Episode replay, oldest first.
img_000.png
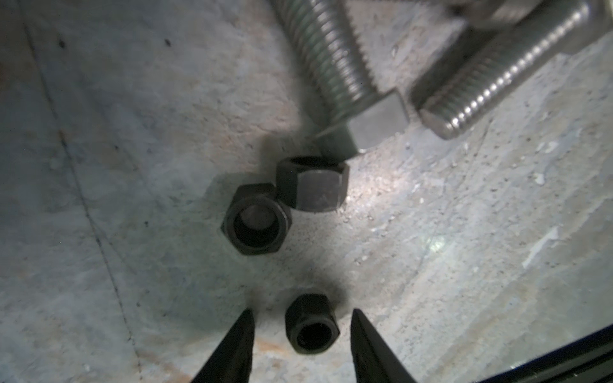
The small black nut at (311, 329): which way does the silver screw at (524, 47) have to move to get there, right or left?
left
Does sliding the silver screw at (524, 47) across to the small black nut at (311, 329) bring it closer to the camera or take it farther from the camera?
farther
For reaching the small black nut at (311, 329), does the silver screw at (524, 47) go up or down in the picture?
down
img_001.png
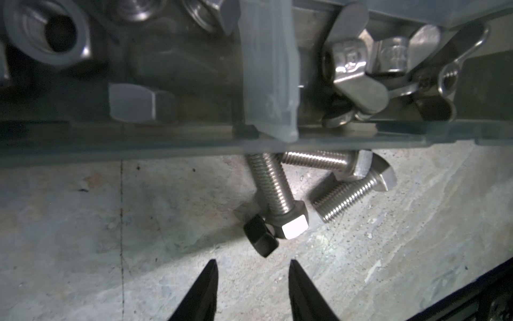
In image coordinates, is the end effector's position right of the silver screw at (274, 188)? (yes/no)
no
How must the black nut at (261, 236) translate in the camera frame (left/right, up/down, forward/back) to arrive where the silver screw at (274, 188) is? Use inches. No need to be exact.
right 0 in / up 1 in / back 0 in
